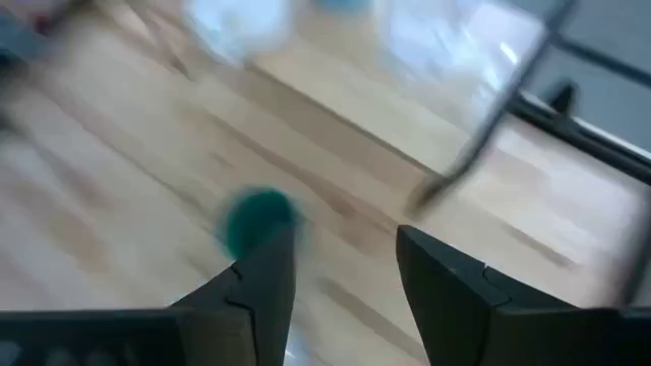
* **the surface at 445,83 to the surface at 143,292 straight line (inches):** 15.8
* **the surface at 487,305 distance from lens (inches):** 2.4
* **the surface at 100,69 z-depth (inches):** 19.7
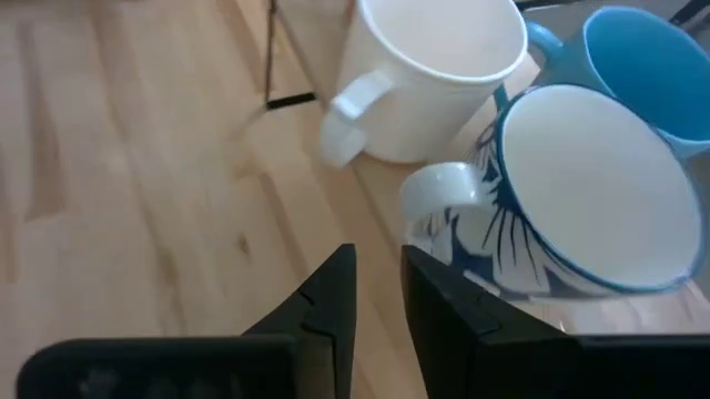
* **the surface at 393,226 to the surface at 20,284 straight line (inches):** 12.1
* **the surface at 363,354 distance from lens (inches):** 12.9
* **the surface at 382,48 z-depth (inches):** 6.4
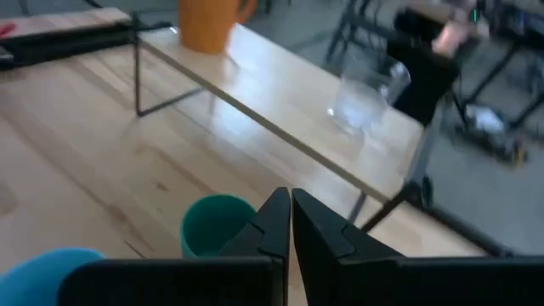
* **the surface at 419,93 to the surface at 220,62 straight line (inches):** 99.4
* **the surface at 220,62 distance from lens (inches):** 15.7
* **the surface at 279,79 z-depth (inches):** 16.0
